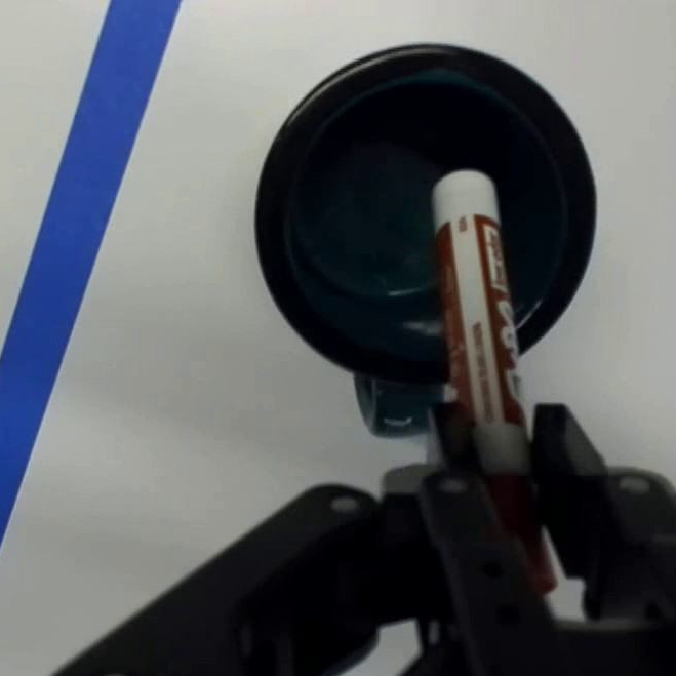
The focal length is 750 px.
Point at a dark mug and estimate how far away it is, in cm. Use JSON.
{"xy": [429, 111], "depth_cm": 25.6}
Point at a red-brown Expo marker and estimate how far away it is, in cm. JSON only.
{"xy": [483, 391], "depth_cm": 17.7}
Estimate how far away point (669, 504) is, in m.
0.124
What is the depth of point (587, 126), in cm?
30.7
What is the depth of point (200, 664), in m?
0.087
